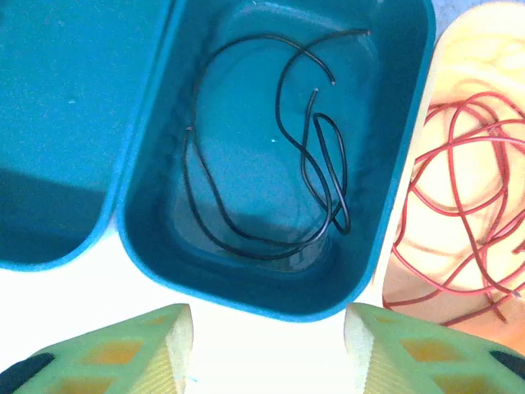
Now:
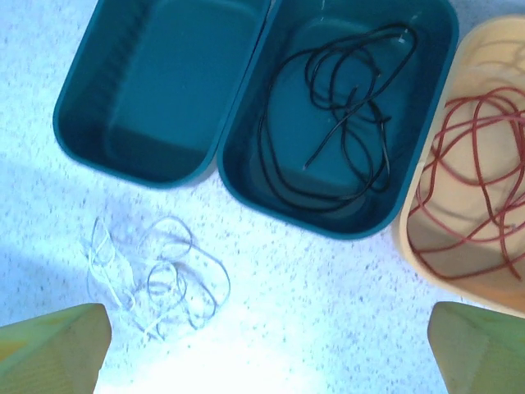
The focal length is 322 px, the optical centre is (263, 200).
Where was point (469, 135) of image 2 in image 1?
[444, 152]
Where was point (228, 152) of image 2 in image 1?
[134, 203]
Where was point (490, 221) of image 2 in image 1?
[473, 257]
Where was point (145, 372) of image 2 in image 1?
out of view
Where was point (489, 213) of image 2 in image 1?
[472, 247]
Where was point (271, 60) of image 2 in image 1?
[190, 63]
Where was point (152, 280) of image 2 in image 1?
hidden
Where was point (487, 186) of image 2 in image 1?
[467, 215]
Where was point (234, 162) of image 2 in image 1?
[147, 211]
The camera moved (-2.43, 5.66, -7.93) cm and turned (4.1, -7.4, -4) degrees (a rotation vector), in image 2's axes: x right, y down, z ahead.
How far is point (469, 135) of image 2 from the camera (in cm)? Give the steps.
In image 1: (444, 152)
Lens distortion: small
Corrected for the turn = (444, 152) rotated by (-4.1, 7.4, 4) degrees = (504, 187)
Parallax in y = 187 - 135 = 52 px
Pixels from centre = 187 - 200 = -13 px
Depth = (focal length × move down - pixels from centre × move ahead) / parallax = (322 × 5.66 - (-13) × (-7.93)) / 52 = (1822.52 - 103.09) / 52 = 1719.43 / 52 = 33.1 cm
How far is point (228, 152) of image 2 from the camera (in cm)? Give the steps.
In image 1: (134, 203)
Lens distortion: small
Corrected for the turn = (134, 203) rotated by (-4.1, 7.4, 4) degrees = (179, 218)
Parallax in y = 218 - 152 = 66 px
Pixels from centre = 218 - 200 = 18 px
Depth = (focal length × move down - pixels from centre × move ahead) / parallax = (322 × 5.66 - 18 × (-7.93)) / 66 = (1822.52 - (-142.74)) / 66 = 1965.26 / 66 = 29.8 cm
